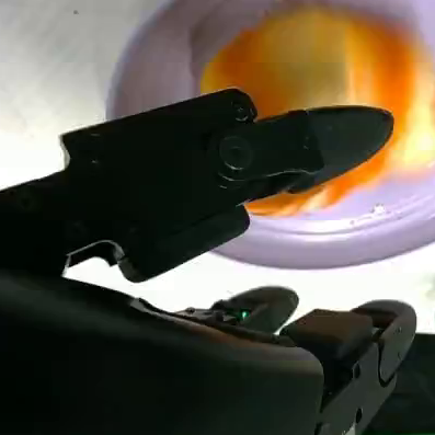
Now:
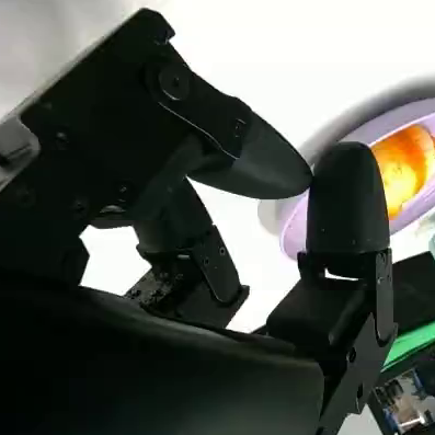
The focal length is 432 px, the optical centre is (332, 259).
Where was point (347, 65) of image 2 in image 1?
out of view
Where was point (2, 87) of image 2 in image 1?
out of view
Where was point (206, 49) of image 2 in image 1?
out of view
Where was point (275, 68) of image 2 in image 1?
out of view
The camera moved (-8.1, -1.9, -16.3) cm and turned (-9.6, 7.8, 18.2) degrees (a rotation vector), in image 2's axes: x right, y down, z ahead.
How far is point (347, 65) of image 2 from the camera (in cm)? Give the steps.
In image 1: out of view, so can't triangulate
Depth by eye ~ 23.3 cm
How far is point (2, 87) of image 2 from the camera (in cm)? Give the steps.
In image 1: out of view, so can't triangulate
Depth by eye ~ 15.6 cm
